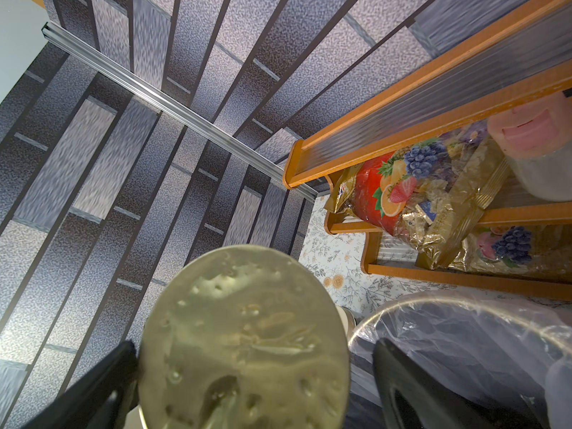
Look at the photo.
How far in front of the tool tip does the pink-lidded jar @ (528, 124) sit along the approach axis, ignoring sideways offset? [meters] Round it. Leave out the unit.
0.16
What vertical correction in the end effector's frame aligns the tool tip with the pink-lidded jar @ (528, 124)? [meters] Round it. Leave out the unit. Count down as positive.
-0.06
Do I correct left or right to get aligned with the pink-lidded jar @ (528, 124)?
right
